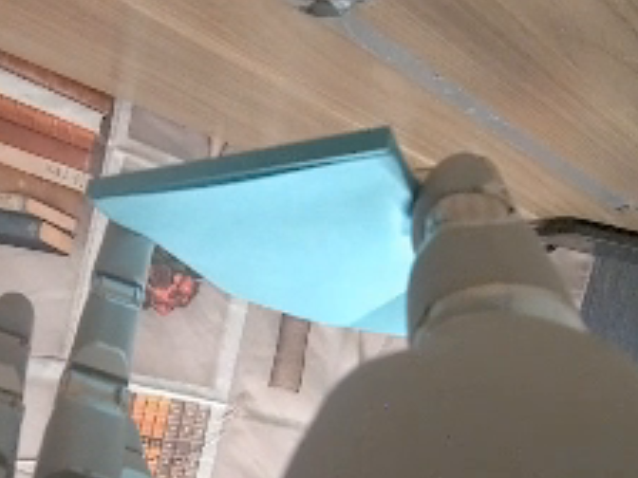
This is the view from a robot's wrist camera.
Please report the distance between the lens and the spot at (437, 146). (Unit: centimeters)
Along the camera's viewing axis, the spot at (437, 146) is 57.6 cm out.

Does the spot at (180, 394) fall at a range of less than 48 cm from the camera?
nope

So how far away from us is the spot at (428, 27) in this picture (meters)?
In camera coordinates, the spot at (428, 27) has a depth of 0.370 m.

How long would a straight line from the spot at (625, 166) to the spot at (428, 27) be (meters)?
The straight-line distance between the spot at (625, 166) and the spot at (428, 27) is 0.262 m.

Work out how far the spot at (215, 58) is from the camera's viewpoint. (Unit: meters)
The distance from the camera to the spot at (215, 58) is 0.446 m.

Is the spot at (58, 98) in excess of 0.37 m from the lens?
yep

